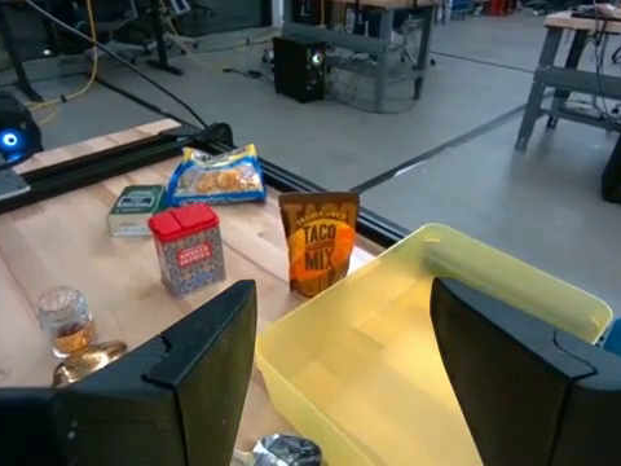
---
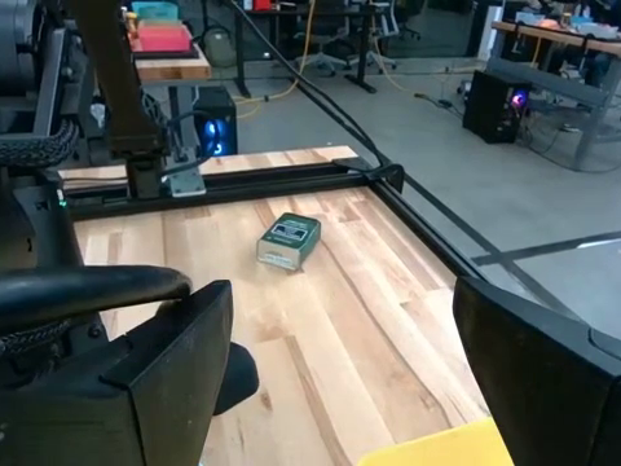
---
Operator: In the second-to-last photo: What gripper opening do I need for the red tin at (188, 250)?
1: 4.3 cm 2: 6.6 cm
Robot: 2
